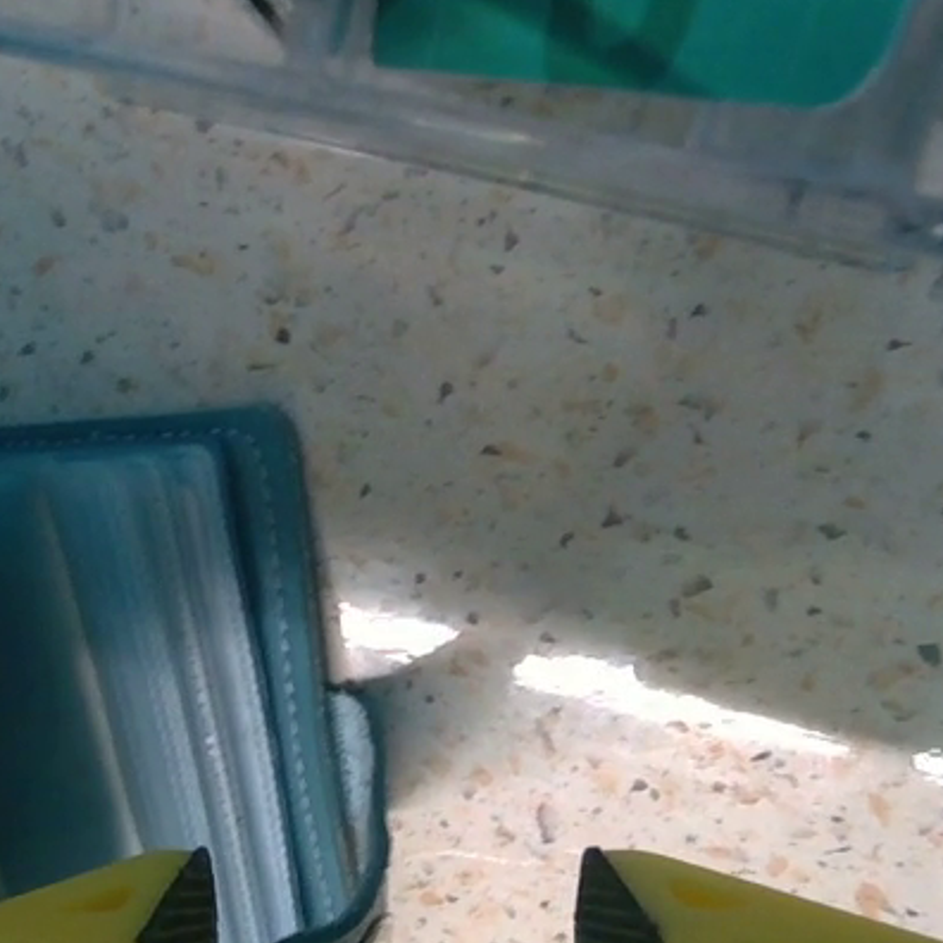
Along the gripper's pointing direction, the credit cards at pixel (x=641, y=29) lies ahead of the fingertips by 3.2 cm.
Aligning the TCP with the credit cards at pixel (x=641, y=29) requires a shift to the right.
